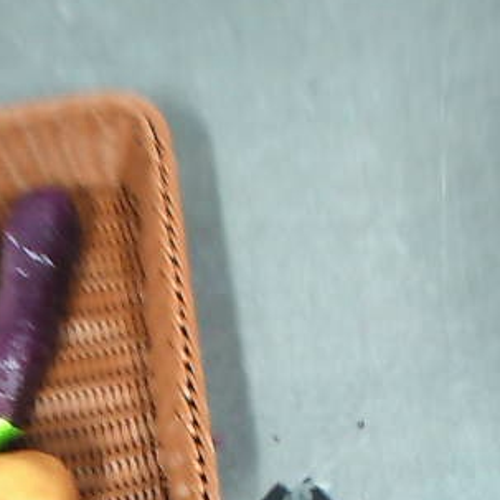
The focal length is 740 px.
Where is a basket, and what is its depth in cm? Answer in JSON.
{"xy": [119, 413], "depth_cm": 43.9}
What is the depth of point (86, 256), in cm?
46.6
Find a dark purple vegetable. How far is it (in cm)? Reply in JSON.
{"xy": [43, 228], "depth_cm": 42.5}
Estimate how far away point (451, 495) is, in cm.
44.0
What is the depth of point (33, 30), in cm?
52.7
